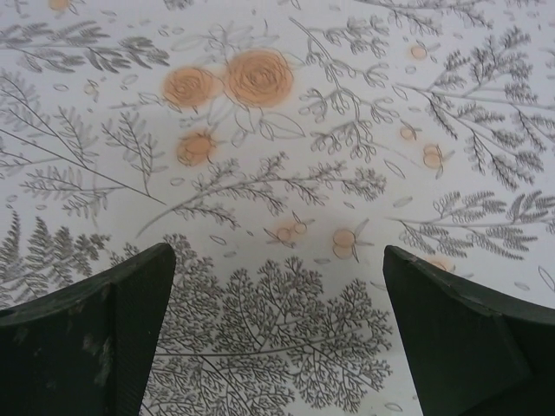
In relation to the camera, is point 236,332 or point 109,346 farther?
point 236,332

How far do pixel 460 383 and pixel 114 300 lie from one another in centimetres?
9.7

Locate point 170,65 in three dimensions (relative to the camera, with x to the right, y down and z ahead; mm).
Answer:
(-62, -85, 200)

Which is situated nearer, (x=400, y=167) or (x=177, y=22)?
(x=400, y=167)

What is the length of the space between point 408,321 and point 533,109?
156 millimetres

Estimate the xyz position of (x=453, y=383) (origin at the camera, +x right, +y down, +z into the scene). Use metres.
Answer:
(0.049, 0.048, 0.092)

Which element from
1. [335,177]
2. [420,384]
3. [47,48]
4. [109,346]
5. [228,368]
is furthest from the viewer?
[47,48]

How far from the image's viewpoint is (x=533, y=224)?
0.175 meters

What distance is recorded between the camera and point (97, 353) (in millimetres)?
87

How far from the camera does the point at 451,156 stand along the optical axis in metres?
0.185

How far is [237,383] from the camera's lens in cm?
15.5

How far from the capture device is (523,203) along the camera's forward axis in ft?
0.583

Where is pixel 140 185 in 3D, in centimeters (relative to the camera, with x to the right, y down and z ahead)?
(-7.1, -1.3, 18.1)

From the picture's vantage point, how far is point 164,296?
138 millimetres

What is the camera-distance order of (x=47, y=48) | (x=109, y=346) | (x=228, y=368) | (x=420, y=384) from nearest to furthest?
(x=109, y=346)
(x=420, y=384)
(x=228, y=368)
(x=47, y=48)

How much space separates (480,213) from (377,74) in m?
0.096

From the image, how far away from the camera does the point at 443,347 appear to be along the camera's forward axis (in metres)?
0.096

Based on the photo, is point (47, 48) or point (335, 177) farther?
point (47, 48)

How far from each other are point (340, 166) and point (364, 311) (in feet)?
0.247

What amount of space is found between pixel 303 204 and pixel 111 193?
0.335 feet

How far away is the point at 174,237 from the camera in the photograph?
0.173 m

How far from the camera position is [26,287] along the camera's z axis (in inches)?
6.57

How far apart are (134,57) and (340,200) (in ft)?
0.486
